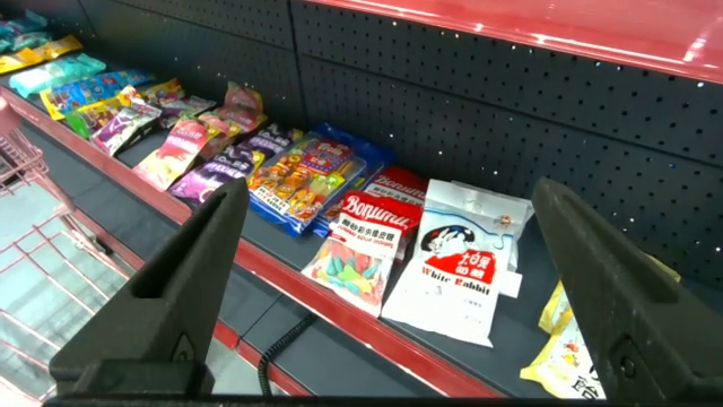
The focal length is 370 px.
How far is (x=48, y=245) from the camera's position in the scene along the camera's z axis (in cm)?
116.2

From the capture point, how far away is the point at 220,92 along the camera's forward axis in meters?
0.89

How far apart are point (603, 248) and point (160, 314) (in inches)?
4.09

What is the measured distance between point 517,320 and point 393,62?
0.41m

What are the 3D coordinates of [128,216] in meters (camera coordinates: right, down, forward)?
(-0.735, 0.038, 1.174)

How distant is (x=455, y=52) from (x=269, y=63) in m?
0.39

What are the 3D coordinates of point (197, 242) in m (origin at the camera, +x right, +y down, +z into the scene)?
(-0.042, 0.010, 0.095)

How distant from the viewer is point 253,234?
58.5 cm

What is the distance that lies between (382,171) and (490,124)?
0.21 metres

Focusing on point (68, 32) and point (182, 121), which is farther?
point (68, 32)

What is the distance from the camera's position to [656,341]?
7.1 centimetres

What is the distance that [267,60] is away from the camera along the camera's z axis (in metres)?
0.74

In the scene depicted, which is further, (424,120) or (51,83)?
(51,83)

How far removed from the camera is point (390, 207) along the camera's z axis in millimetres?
563

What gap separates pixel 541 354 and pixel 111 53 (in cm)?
132.2

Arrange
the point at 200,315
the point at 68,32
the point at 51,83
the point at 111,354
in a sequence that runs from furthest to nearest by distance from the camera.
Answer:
the point at 68,32 → the point at 51,83 → the point at 200,315 → the point at 111,354

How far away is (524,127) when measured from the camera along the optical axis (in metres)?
0.53

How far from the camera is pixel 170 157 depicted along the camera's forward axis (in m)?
0.71

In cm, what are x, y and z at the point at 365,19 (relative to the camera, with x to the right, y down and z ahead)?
(0.6, -27.5, 55.5)

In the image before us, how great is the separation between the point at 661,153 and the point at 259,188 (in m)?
0.56

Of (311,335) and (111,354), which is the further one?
(311,335)

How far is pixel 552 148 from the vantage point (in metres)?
0.52

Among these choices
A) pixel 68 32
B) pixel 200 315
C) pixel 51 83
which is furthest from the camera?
pixel 68 32
